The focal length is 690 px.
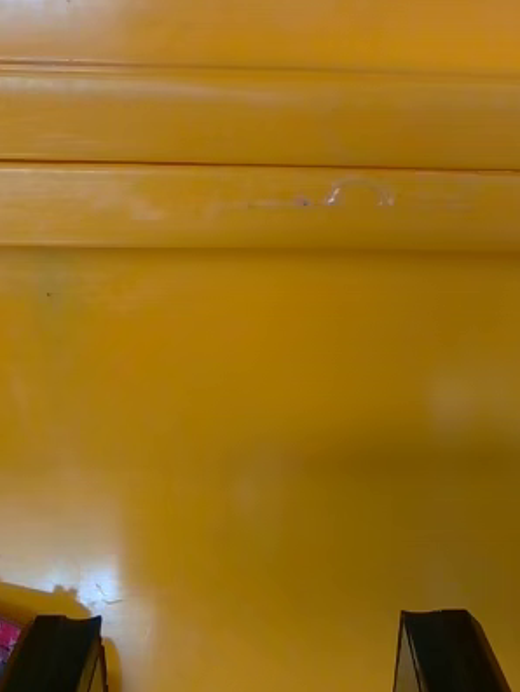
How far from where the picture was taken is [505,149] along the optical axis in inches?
4.84

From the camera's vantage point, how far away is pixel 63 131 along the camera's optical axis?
0.119 metres

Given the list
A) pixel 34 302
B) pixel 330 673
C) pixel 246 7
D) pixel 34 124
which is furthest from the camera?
pixel 330 673

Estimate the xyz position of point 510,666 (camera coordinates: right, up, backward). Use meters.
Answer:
(0.088, -0.112, -0.244)

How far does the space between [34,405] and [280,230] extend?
11.1 cm

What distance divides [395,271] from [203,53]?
0.260ft

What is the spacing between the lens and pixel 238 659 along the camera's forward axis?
23.7 cm

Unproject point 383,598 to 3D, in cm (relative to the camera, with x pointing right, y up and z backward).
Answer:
(4.1, -8.4, -23.2)

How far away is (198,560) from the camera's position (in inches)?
8.78

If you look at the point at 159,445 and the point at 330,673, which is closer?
the point at 159,445

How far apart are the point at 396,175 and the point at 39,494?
0.491 ft

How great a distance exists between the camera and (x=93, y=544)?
0.720 ft

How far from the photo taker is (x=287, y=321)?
0.198m

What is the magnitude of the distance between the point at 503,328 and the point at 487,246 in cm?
7.9

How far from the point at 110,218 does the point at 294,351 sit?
0.089 metres

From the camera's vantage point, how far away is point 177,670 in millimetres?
237

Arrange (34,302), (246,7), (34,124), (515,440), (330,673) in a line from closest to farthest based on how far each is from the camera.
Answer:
(34,124) → (246,7) → (34,302) → (515,440) → (330,673)

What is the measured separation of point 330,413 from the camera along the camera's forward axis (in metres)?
0.209

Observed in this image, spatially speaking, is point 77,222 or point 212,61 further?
point 212,61

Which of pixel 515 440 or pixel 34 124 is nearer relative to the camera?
pixel 34 124

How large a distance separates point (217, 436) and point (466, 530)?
0.088 m

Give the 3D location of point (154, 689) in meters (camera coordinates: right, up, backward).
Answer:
(-0.036, -0.118, -0.240)

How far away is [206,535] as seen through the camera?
22.0cm
